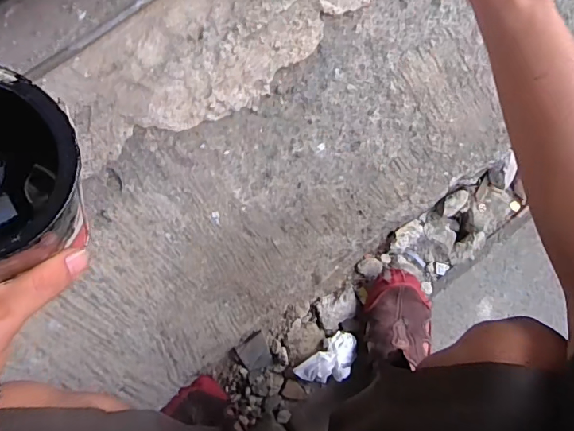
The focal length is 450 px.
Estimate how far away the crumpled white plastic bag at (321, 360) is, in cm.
66.8
